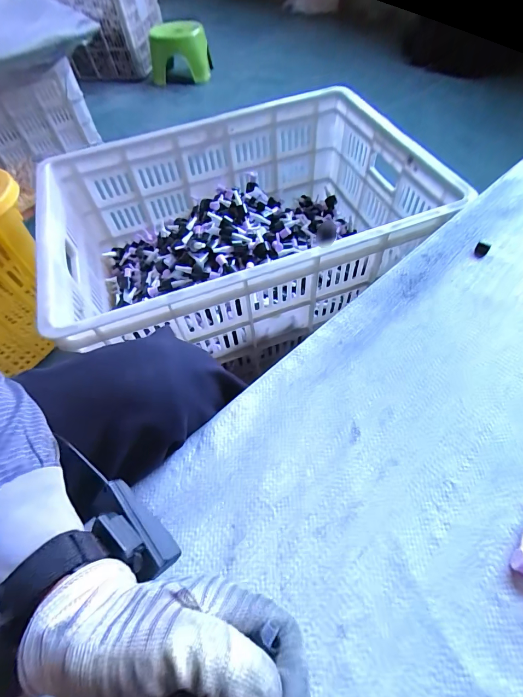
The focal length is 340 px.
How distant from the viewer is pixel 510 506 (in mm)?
289

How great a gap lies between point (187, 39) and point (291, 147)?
91.2cm

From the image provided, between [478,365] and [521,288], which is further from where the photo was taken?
[521,288]

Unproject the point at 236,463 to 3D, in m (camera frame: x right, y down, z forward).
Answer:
(-0.024, 0.109, 0.325)

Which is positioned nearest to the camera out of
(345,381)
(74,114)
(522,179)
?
(345,381)

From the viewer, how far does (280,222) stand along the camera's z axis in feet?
2.356

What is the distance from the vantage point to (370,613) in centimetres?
25.6

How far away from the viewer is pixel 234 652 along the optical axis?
5.91 inches

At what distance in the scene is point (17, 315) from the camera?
760 mm

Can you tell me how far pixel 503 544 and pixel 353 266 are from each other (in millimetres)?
413

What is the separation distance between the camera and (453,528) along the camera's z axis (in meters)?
0.283

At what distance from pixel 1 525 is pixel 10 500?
0.015m

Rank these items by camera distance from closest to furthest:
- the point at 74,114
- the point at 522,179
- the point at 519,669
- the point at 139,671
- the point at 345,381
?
the point at 139,671 < the point at 519,669 < the point at 345,381 < the point at 522,179 < the point at 74,114

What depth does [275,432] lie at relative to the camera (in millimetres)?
338

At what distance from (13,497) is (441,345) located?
404mm

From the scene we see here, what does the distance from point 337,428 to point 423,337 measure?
0.150m

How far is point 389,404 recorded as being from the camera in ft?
1.135

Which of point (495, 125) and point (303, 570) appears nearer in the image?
point (303, 570)

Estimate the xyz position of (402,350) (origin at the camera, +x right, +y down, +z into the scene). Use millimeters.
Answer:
(157, 2, 379)

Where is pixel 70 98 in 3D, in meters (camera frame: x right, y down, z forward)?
(-0.728, -0.950, 1.302)

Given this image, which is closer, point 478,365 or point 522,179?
point 478,365

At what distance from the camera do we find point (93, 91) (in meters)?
1.594

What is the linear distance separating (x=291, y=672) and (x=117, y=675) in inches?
2.99
